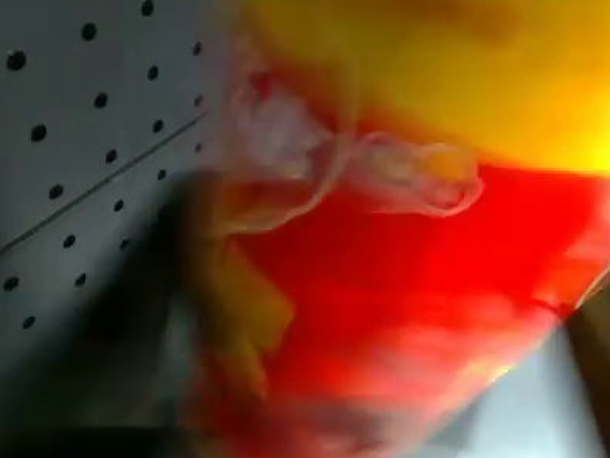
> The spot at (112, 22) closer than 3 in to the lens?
No.
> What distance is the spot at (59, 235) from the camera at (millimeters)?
197 mm.
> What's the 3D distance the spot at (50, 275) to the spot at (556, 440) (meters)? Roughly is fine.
0.22 m.
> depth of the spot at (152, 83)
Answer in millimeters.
200 mm.
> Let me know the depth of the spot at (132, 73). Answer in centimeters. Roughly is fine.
19 cm.
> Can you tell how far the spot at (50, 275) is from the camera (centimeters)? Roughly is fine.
20 cm.
